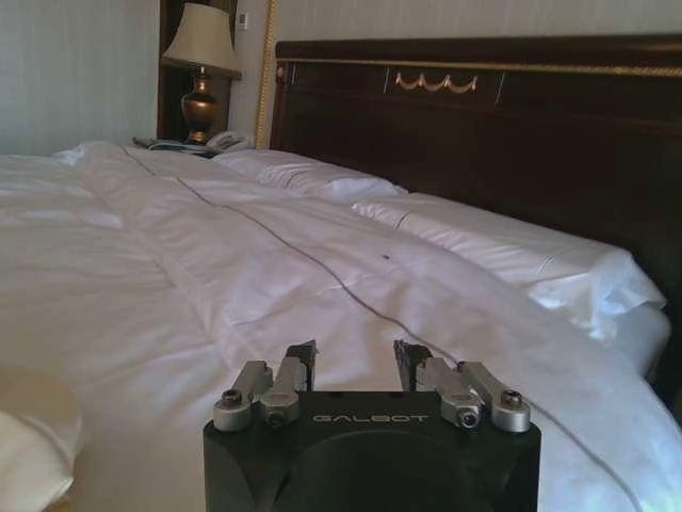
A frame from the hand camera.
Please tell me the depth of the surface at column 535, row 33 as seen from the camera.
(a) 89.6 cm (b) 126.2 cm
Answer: b
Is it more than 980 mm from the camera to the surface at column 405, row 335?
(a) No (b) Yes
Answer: a
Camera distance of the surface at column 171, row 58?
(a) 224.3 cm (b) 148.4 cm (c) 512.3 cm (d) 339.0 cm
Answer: a
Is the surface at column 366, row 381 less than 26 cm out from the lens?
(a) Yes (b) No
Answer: b
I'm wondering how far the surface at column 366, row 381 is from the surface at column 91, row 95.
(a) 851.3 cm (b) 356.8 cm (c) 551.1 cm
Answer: b
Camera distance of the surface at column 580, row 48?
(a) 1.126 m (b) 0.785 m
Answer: a
